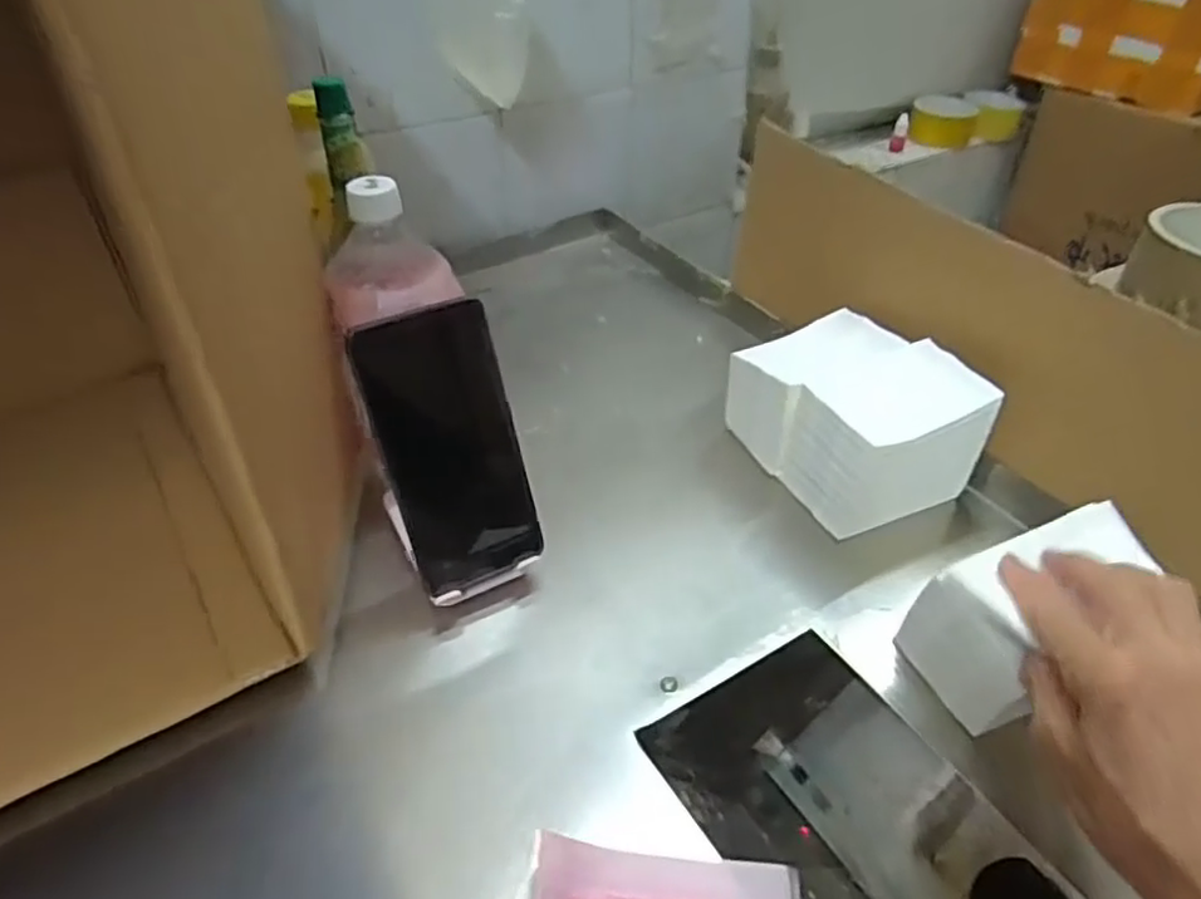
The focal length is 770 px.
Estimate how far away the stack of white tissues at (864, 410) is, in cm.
52.9
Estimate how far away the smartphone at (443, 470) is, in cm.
43.9
